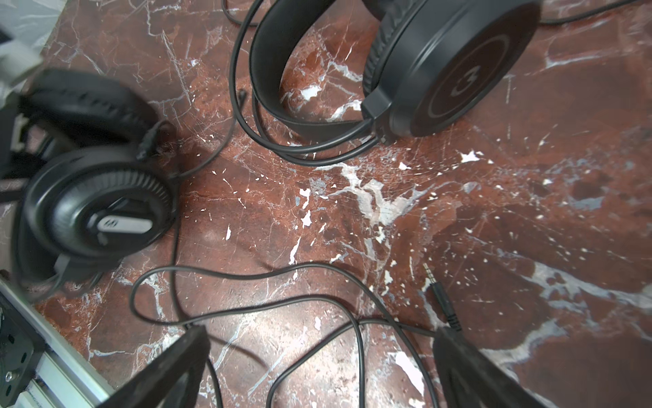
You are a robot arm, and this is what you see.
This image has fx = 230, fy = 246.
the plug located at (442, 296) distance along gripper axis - 0.054 m
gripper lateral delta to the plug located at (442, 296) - right 0.090 m
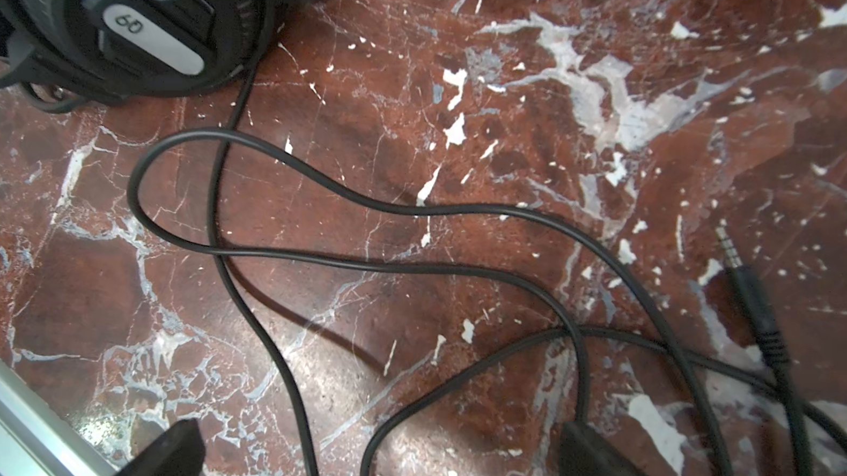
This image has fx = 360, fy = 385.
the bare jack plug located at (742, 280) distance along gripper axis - 0.042 m
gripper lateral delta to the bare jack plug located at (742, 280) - right 0.129 m
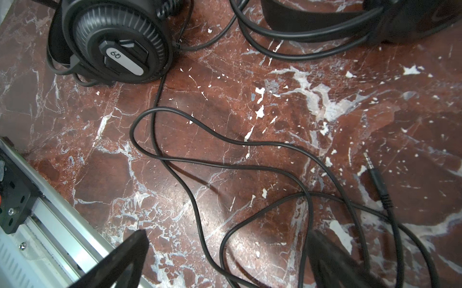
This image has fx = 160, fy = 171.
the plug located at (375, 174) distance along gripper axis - 0.051 m
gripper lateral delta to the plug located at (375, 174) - right 0.131 m
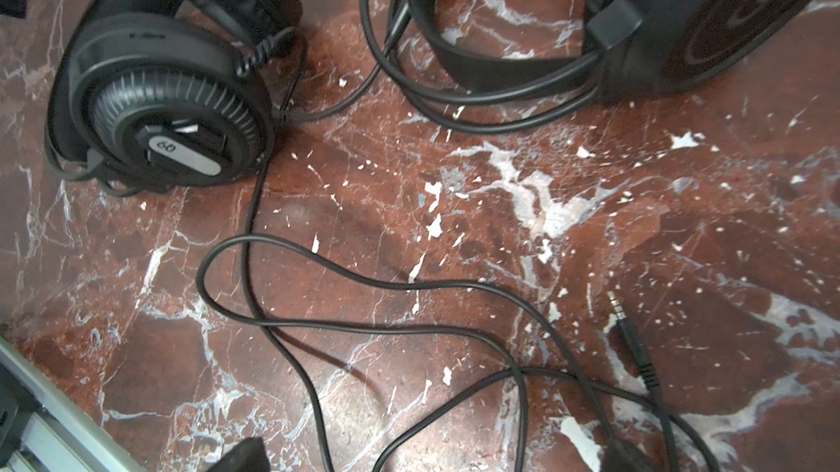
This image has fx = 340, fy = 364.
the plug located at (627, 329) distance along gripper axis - 0.072 m
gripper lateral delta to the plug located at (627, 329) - right 0.099 m
